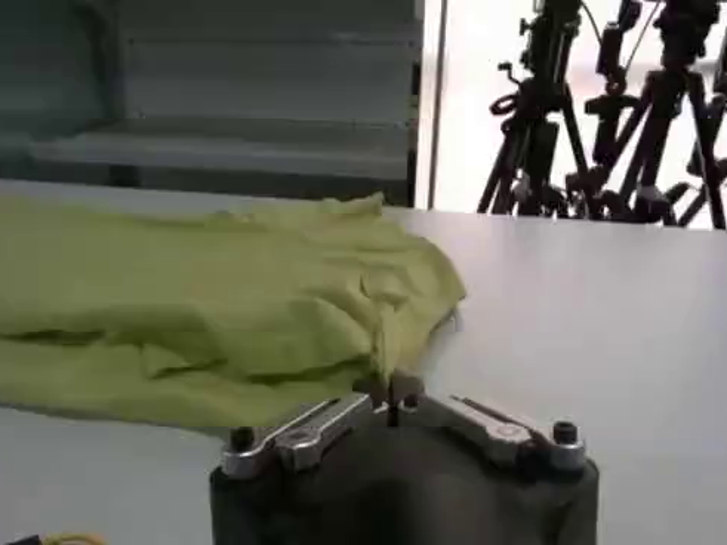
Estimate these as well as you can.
Looking through the camera, the surface at [342, 341] is about 26.6 cm away.
From where the picture was taken, the surface at [585, 390] is about 26.7 cm away.
Relative to the camera, the surface at [635, 94] sits at a depth of 113.2 cm.
A straight line from the surface at [551, 372] to the surface at [322, 234] would be 25.9 cm long.
Of the surface at [551, 372] and the surface at [322, 234], the one with the larger depth is the surface at [322, 234].
The photo places the surface at [364, 239] at a depth of 45.9 cm.
Looking through the camera, the surface at [504, 191] is about 105.1 cm away.
